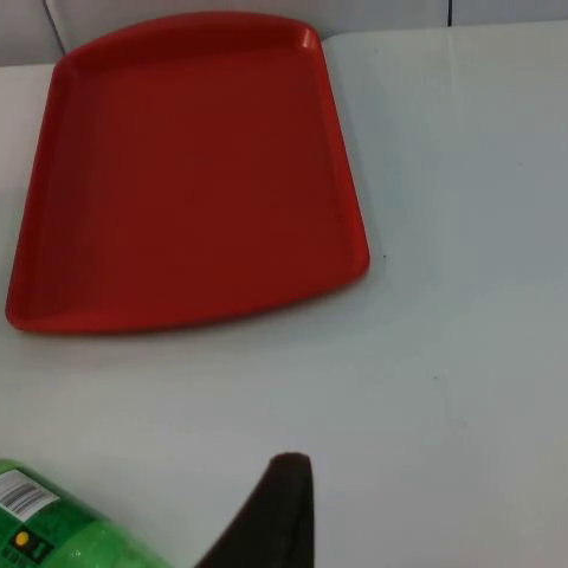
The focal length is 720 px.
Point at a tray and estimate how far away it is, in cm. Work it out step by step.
Location: (181, 166)
Opposite edges: (27, 194), (344, 145)
Span in pixels = √((344 − 27)² + (194 − 145)²) = 321 px
Actual span ≈ 25.7 cm
Distance from the camera = focal length × actual span / span in pixels = 720 × 25.7 / 321 = 57.6 cm
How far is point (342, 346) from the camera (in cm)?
47.8
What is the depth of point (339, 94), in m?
0.661
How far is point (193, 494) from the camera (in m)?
0.418
